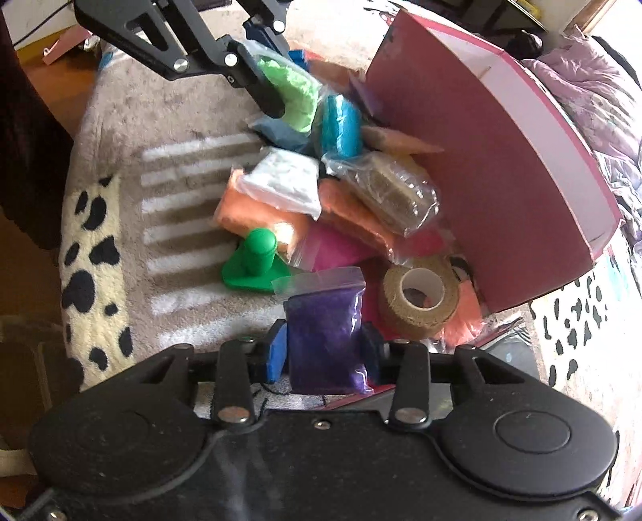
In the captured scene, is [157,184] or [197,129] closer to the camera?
[157,184]

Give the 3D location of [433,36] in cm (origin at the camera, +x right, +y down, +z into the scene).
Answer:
(9.4, -18.7, 18.6)

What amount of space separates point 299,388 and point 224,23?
40.7 centimetres

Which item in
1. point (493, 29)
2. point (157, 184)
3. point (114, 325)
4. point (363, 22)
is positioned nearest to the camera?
point (114, 325)

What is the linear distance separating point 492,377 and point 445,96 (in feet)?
0.71

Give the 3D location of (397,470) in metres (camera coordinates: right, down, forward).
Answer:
(0.013, 0.038, 0.042)

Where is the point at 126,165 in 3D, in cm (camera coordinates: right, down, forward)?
(-14.9, -7.1, 18.3)

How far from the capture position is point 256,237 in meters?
0.14

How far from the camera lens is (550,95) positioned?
68.5 cm

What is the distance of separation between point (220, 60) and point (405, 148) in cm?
14.2

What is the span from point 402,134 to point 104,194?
0.755 feet

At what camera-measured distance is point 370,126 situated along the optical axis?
0.22m

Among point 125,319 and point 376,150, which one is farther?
point 376,150

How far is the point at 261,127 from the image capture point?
219mm

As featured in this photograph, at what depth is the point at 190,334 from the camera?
15.9 cm

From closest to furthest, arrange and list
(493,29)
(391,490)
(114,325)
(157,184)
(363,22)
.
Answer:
1. (391,490)
2. (114,325)
3. (157,184)
4. (363,22)
5. (493,29)

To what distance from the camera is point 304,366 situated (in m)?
0.13

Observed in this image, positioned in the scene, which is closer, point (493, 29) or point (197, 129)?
point (197, 129)

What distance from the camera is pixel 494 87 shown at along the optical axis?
318mm

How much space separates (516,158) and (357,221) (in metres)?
0.12

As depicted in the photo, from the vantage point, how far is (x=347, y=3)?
16.31 inches

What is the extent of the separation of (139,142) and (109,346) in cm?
15.4

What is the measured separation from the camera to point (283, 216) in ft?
0.55
